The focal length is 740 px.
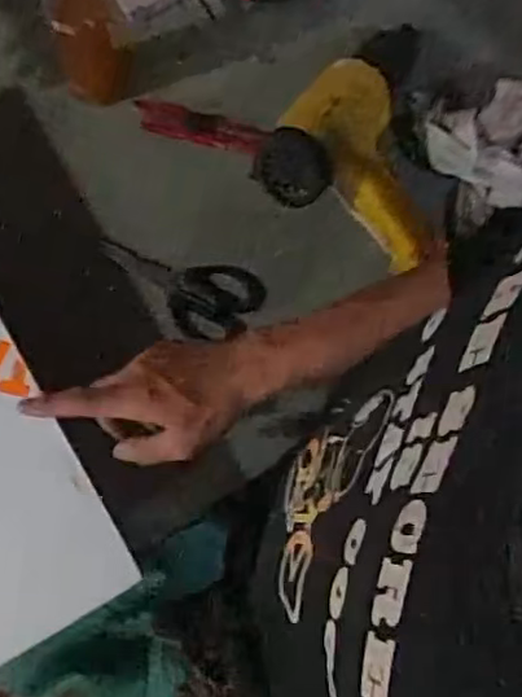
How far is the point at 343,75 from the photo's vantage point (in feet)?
2.241

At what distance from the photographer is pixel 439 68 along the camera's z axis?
0.793 m

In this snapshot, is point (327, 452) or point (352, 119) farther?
point (352, 119)

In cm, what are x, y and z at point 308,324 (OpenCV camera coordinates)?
(3.5, -1.7, 55.1)

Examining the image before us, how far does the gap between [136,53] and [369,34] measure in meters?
0.237

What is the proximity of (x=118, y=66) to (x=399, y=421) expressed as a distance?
0.565 m

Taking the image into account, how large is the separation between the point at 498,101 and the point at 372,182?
0.144 m

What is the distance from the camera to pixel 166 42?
2.487ft

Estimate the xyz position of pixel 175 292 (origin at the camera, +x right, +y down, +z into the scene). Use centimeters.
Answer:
(-8.1, -5.2, 69.5)

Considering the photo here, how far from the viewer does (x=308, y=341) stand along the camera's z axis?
541 mm

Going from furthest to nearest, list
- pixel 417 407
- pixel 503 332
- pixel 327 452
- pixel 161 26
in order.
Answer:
pixel 161 26, pixel 327 452, pixel 417 407, pixel 503 332

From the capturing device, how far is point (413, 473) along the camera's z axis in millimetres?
303

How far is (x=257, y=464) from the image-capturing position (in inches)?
26.99

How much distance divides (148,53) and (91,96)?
2.84 inches

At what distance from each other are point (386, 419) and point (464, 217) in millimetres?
427

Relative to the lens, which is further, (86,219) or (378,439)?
(86,219)

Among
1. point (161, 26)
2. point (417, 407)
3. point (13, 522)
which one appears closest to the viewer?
point (417, 407)

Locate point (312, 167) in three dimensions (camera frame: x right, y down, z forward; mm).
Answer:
(44, -156, 655)

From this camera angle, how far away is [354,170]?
2.199ft

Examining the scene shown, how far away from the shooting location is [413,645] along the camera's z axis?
0.821ft

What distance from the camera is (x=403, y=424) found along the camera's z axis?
343 mm

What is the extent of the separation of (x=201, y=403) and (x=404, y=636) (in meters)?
0.300

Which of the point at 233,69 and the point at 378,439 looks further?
the point at 233,69
